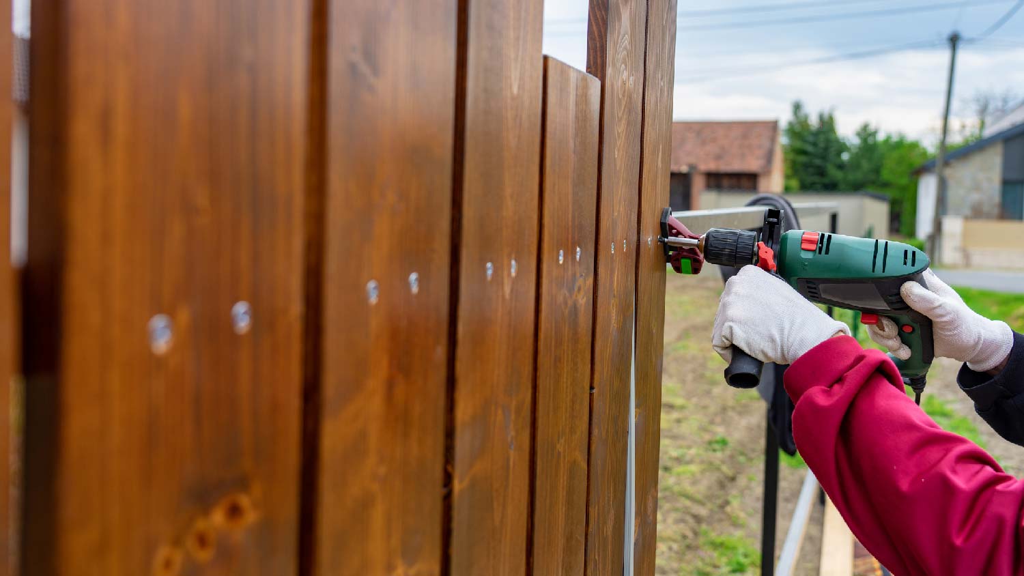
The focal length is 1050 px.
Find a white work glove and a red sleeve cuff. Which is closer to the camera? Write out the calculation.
White work glove: at (948, 327), depth ≈ 127.8 cm
Red sleeve cuff: at (831, 364), depth ≈ 106.7 cm
Depths: 106.7 < 127.8
Closer: red sleeve cuff
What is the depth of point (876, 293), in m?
1.260
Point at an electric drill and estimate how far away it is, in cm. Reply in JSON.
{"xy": [817, 280], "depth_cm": 125.8}
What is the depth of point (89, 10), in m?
0.594
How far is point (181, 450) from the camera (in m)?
0.630
